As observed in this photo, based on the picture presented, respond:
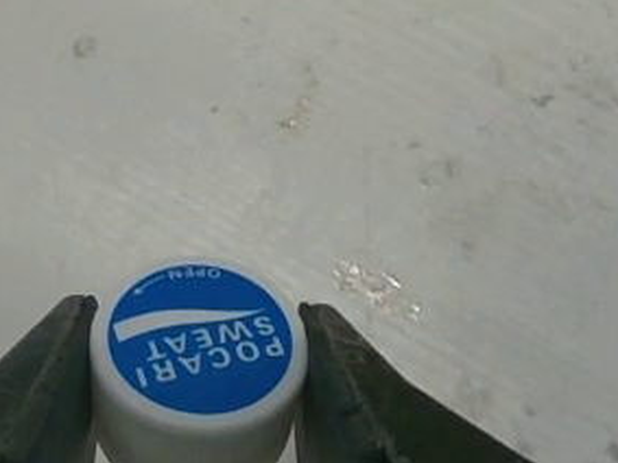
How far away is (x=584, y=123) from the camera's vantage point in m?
0.24

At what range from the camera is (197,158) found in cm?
24.4

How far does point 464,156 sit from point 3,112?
12.2cm

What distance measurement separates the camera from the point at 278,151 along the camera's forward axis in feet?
0.80

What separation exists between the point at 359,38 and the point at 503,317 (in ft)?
0.26

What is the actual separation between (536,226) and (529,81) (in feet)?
0.12

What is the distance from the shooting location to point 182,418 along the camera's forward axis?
0.382ft

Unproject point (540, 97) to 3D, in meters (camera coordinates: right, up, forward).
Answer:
(0.058, 0.034, 0.245)

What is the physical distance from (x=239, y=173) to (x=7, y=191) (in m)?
0.06

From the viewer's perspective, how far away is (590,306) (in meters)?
0.23

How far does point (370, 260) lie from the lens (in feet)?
0.78

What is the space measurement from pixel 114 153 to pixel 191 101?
0.080 ft

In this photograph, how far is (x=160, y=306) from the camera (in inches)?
5.01

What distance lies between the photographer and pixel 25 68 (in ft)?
0.83

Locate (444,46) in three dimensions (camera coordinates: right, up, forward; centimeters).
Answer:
(3.4, 4.8, 24.9)

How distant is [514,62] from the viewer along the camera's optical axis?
24.7 cm

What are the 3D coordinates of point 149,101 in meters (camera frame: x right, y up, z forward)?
(-0.043, 0.035, 0.248)
